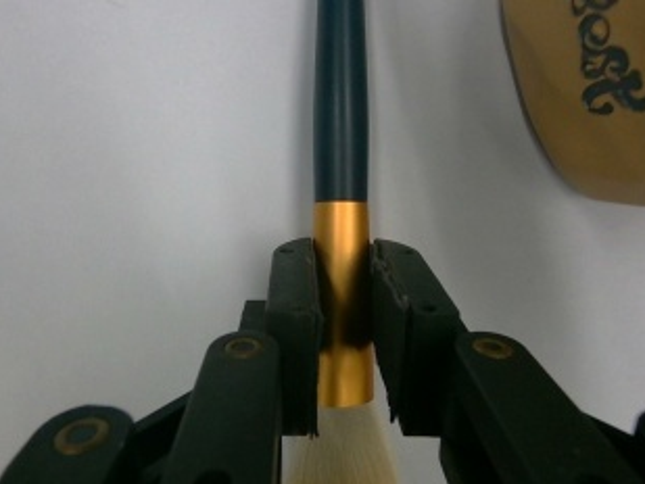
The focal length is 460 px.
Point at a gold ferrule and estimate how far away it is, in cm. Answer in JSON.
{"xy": [339, 215], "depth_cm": 8.4}
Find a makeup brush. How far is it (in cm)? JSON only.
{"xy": [343, 466], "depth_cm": 8.2}
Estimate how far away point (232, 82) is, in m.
0.110
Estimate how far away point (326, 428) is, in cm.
8.4
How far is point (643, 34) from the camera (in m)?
0.076
